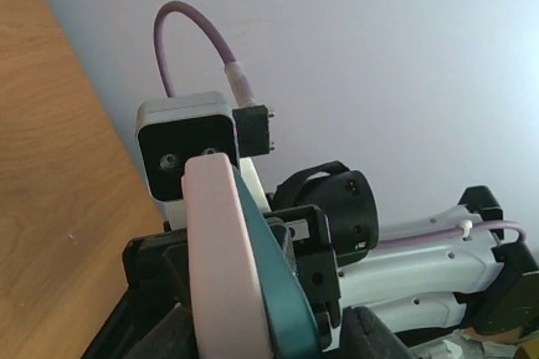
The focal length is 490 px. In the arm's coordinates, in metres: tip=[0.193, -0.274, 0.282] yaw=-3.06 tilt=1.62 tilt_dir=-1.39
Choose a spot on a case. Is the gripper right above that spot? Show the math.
Case: at (232, 308)
Where the gripper would land: left of the image
Offset right in the image ~ -0.017 m (measured in the arm's xy plane; from this camera angle, the point appears right of the landing spot)
Offset up in the image ~ -0.013 m
Image right, in the arm's axes = (cos(yaw), sin(yaw)) = (cos(-3.06), sin(-3.06)) = (-0.997, -0.082)
Image up, in the arm's axes = (-sin(yaw), cos(yaw)) = (0.082, -0.997)
Move = offset right * image right + offset up * image up = -0.017 * (-0.997, -0.082) + (-0.013) * (0.082, -0.997) = (0.016, 0.014) m
New position = tip + move = (0.193, -0.274) + (0.016, 0.014) = (0.209, -0.260) m
Length of the move = sqrt(0.016**2 + 0.014**2) = 0.021 m
Lined up (within 0.02 m)? 0.021 >= 0.02, so no
